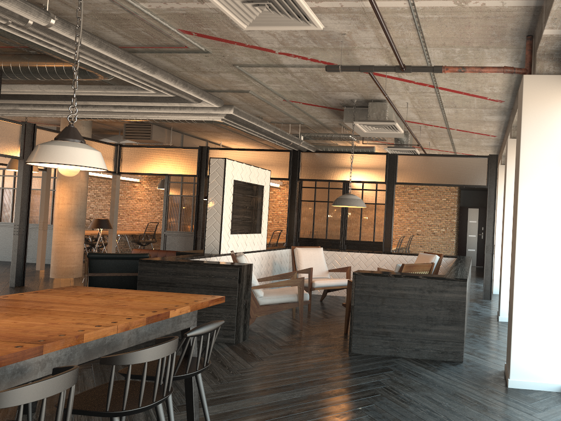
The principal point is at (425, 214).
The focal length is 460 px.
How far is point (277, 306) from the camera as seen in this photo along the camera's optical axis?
5443 mm

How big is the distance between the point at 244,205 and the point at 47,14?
3.52 m

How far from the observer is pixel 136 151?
956 cm

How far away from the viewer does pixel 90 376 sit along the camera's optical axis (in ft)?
11.9

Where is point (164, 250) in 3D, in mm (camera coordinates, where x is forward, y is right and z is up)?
(8693, -4975, -680)

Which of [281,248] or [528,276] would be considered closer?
[528,276]

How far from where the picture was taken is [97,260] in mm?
5902

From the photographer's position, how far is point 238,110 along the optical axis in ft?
20.1

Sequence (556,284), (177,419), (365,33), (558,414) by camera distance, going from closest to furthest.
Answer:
(177,419) → (558,414) → (556,284) → (365,33)

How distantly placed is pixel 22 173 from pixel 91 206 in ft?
27.7

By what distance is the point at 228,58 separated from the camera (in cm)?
512

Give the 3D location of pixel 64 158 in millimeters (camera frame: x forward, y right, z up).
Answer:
(2355, -1865, 291)

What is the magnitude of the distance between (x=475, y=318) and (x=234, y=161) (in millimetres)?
4102

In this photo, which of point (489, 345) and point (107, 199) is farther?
point (107, 199)

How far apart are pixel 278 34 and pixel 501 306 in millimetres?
4557

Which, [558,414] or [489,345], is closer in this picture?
[558,414]

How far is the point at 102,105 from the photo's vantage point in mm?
6220

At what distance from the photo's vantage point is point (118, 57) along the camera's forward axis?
410 cm

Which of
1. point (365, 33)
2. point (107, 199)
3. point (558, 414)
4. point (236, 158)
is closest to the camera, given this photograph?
point (558, 414)

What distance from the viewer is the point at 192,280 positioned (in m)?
4.85

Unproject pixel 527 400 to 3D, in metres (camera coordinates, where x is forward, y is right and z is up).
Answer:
(3.58, 0.81, -1.46)

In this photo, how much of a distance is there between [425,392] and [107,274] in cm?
478

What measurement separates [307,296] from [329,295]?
105 inches
